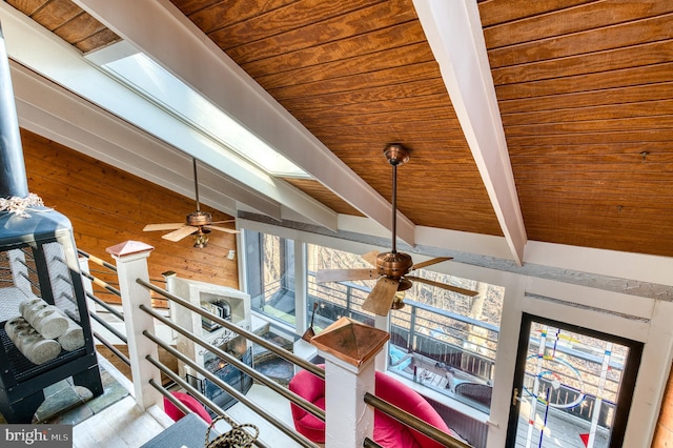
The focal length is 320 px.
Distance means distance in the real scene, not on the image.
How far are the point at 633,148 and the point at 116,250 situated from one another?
2.67 metres

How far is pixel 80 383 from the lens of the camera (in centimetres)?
175

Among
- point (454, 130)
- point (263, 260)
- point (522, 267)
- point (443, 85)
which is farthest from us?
point (263, 260)

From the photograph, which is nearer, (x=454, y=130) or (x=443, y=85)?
(x=443, y=85)

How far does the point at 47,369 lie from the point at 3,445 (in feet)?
1.04

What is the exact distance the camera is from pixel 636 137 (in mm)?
1560

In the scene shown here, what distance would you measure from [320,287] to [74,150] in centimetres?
416

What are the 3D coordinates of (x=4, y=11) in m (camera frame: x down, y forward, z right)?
(-1.26, 1.92, -1.97)

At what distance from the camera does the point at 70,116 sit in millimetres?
3059

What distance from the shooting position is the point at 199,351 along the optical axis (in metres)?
4.46

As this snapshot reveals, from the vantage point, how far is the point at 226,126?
3.36m

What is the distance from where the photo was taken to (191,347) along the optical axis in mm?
4410

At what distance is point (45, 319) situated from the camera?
1.60 metres

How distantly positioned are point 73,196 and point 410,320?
516 cm

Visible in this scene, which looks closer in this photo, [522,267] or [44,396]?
[44,396]

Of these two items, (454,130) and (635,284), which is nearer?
(454,130)

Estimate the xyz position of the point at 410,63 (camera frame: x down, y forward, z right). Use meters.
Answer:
(-0.71, 1.44, 0.33)

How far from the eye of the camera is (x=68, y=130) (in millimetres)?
3613

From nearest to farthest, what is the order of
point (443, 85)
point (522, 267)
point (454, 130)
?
1. point (443, 85)
2. point (454, 130)
3. point (522, 267)

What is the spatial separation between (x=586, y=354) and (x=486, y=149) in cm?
278

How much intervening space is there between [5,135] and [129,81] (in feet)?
4.06

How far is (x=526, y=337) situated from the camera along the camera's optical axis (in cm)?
339

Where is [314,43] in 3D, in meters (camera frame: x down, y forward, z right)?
(-0.82, 1.47, -0.10)
